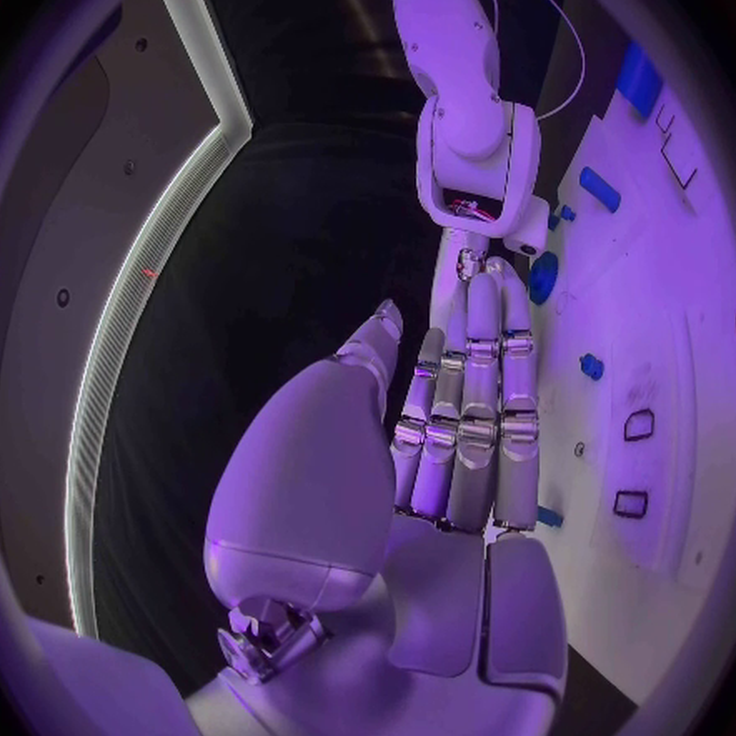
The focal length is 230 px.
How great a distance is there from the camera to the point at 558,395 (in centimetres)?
17.7

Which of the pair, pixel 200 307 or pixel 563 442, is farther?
pixel 200 307

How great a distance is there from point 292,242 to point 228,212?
1.631 ft

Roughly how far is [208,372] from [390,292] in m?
0.689

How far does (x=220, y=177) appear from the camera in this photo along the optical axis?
104.3 cm

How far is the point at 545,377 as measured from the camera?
0.210 meters

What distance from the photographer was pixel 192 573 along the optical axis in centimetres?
53.0

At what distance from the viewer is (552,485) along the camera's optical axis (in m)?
0.147

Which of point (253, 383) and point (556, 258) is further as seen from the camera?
point (253, 383)

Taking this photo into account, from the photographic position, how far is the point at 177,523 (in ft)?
1.900

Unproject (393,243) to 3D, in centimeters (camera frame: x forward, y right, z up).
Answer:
(73.7, 8.9, 34.4)

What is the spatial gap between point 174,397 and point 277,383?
504 millimetres

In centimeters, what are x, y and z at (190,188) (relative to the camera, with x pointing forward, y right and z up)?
(94.8, -105.5, 87.6)

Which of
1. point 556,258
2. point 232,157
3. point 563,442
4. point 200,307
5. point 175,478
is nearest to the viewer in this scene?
point 563,442

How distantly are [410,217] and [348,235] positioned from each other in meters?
0.231

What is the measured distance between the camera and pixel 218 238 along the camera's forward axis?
884 millimetres

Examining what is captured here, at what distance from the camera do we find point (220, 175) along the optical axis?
3.442ft

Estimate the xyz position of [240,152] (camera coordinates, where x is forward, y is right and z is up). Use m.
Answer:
(1.078, -0.814, 1.129)

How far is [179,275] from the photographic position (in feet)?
2.882

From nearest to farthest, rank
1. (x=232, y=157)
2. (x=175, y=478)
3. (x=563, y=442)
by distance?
(x=563, y=442), (x=175, y=478), (x=232, y=157)

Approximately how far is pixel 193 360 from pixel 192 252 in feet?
1.747

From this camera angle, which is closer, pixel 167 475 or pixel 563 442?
pixel 563 442

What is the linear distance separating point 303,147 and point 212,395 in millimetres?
1058
